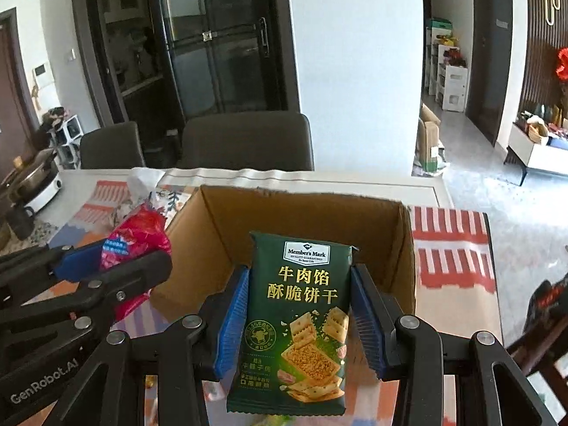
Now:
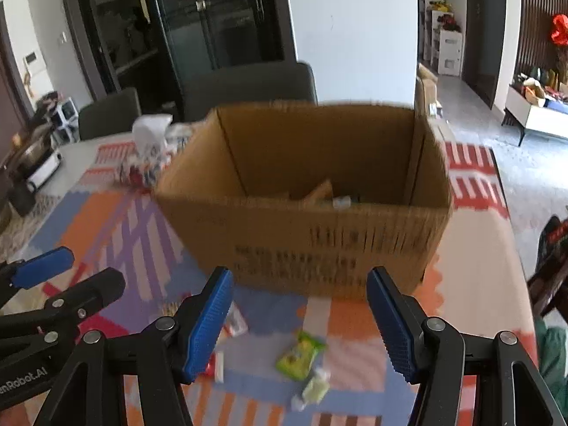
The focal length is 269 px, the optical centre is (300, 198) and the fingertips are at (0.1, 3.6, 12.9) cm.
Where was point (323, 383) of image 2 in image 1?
out of view
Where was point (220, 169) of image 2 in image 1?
[205, 244]
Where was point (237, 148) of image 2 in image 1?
[222, 223]
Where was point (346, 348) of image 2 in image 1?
[313, 422]
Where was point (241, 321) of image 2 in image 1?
[219, 390]
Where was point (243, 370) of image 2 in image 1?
out of view
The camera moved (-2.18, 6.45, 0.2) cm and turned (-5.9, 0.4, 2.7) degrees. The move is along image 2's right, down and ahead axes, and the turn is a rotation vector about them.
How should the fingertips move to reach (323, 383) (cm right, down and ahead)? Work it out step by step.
In image 1: out of view, so can't triangulate
Estimated depth ≈ 19.9 cm
Right of the camera ≈ 2.1 cm
Down from the camera ≈ 16.6 cm
From the fingertips = (right, down, depth) − fingertips = (2.1, 16.6, 19.9) − (0.1, 3.6, 12.9) = (2.0, 13.0, 7.0) cm
Between the fingers? no
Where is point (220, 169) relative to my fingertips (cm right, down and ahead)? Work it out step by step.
In image 1: (205, 244)
Lens distortion: too large to triangulate
Estimated depth ≈ 31.0 cm
Right of the camera ≈ -9.5 cm
Down from the camera ≈ -3.5 cm
From the fingertips = (right, down, depth) − fingertips = (-9.5, -3.5, 31.0) − (0.1, 3.6, 12.9) = (-9.6, -7.1, 18.1) cm
Between the fingers? no
